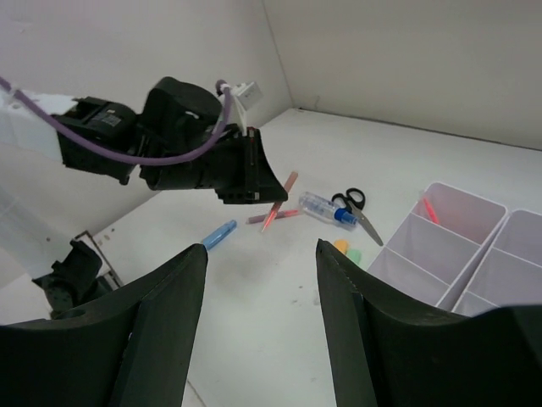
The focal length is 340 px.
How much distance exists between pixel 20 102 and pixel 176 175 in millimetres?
174

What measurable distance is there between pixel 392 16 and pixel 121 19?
591 millimetres

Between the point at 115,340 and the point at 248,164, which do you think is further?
the point at 248,164

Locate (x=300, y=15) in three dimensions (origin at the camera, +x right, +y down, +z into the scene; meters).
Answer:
(0.073, -0.505, 0.883)

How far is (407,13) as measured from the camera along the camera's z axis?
673mm

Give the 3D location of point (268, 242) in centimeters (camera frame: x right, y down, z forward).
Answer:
(-0.7, 6.9, 62.4)

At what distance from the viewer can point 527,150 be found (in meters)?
0.623

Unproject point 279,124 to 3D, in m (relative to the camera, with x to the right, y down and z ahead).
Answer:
(0.019, -0.247, 1.015)

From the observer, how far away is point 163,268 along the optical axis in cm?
11.1

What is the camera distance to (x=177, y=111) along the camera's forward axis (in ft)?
1.059

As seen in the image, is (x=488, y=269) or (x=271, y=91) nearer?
(x=488, y=269)

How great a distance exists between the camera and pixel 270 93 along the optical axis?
106.7 centimetres

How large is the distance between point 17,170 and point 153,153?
53.4 cm

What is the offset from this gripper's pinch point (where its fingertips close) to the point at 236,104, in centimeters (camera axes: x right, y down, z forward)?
(-3.9, -14.2, 25.8)

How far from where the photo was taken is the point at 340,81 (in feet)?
2.999

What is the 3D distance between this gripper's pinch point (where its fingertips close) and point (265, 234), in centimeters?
49.6

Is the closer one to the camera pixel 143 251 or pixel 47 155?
pixel 47 155

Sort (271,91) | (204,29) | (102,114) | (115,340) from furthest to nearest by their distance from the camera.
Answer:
1. (271,91)
2. (204,29)
3. (102,114)
4. (115,340)

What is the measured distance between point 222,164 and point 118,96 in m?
0.525

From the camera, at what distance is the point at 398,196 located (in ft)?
2.043

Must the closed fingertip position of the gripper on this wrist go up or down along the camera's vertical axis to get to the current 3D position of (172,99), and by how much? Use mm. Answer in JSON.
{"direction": "up", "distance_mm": 120}

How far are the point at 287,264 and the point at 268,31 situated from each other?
753 mm

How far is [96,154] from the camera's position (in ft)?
1.118

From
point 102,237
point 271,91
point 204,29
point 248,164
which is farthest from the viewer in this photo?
point 271,91

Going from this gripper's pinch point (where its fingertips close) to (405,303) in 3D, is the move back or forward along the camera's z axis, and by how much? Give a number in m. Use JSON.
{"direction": "back", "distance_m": 0.070}

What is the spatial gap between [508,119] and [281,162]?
481mm

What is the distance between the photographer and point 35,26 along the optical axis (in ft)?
2.120
